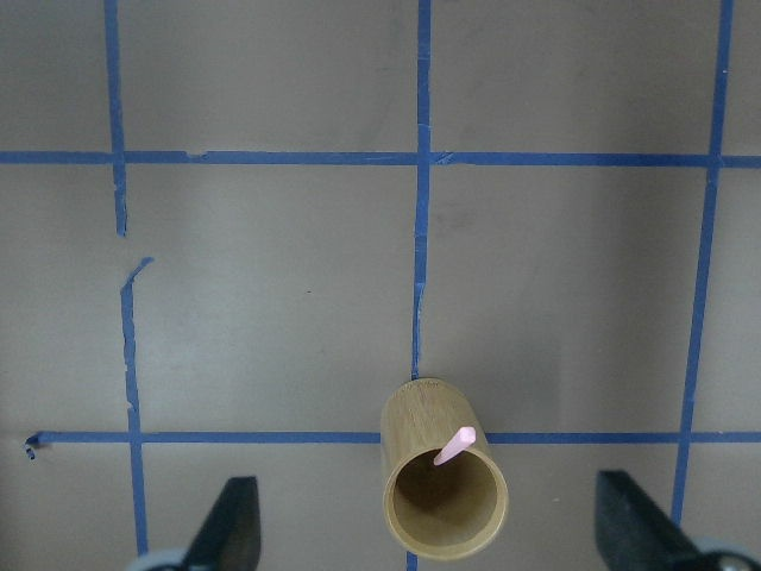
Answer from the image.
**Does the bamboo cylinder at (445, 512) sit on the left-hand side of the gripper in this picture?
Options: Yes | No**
No

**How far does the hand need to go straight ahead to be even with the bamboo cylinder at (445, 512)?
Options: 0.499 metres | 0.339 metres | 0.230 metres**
0.230 metres

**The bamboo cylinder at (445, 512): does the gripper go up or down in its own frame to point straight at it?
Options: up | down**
down

